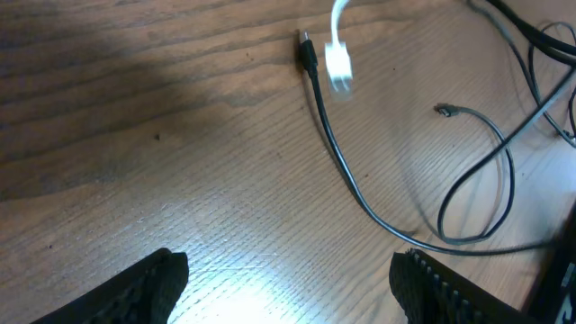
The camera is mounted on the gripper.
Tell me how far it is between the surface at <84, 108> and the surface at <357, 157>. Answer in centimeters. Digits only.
17.9
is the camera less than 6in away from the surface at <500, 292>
no
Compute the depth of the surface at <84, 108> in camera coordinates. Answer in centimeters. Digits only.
13.9
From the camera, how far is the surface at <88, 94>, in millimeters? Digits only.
141
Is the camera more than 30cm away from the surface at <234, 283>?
no
